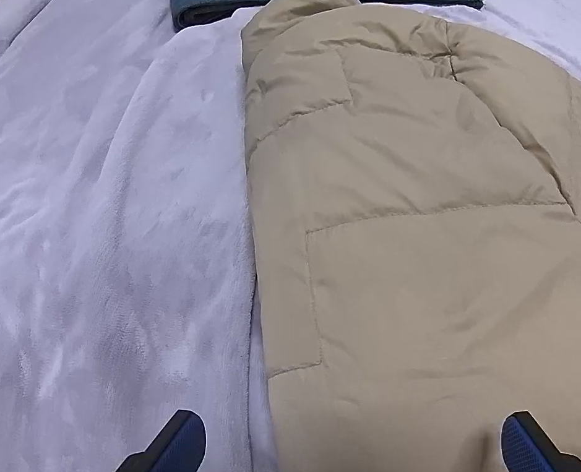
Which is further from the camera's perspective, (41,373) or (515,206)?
(41,373)

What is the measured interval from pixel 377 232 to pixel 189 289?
13.7 centimetres

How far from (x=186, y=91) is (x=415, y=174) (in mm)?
263

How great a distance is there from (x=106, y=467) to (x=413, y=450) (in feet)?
0.629

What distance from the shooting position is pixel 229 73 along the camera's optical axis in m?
0.355

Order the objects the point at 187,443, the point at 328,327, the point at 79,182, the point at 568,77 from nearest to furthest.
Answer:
the point at 187,443 < the point at 328,327 < the point at 568,77 < the point at 79,182

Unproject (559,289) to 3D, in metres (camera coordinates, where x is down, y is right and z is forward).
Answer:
(0.018, 0.113, 0.131)

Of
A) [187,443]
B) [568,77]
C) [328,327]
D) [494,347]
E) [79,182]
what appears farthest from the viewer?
[79,182]

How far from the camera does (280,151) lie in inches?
7.85

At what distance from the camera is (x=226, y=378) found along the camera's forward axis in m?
0.215

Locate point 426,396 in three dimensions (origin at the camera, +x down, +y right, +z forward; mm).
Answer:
(58, 49, 124)

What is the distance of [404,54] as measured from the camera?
8.05 inches

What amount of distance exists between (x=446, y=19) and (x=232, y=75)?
29.0cm

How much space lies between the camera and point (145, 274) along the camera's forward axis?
24.5 centimetres

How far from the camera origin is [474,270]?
14.0cm

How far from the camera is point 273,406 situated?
16.0 centimetres

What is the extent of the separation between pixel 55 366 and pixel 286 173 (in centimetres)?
20.3

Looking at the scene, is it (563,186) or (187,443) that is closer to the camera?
(187,443)

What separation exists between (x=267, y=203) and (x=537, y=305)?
5.39 inches

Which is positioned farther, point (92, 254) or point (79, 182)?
point (79, 182)

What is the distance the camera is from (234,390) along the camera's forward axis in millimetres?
213

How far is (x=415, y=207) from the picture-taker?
0.517 ft

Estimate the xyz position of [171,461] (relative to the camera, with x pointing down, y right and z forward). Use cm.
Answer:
(5.4, -3.2, 8.1)
